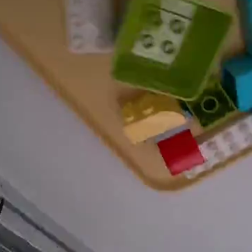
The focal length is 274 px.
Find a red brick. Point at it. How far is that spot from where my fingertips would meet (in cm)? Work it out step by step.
Where the fingertips would meet: pixel (132, 191), depth ≈ 9.5 cm
Red brick: pixel (181, 151), depth ≈ 23.9 cm
Ahead = object depth − fingertip depth = 23.9 − 9.5 = 14.4 cm
Right of the fingertips ≈ 4.3 cm
Down from the fingertips ≈ 1.7 cm
Straight-line distance = √(ahead² + right² + down²) = √(14.4² + 4.3² + 1.7²) = 15.1 cm
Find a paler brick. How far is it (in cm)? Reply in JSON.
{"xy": [156, 126], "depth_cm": 21.7}
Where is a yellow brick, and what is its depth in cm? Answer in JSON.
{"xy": [146, 108], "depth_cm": 21.5}
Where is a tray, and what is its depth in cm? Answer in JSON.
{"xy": [51, 65], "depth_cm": 21.6}
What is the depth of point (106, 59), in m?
0.217
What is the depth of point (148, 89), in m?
0.183
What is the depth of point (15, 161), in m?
0.264
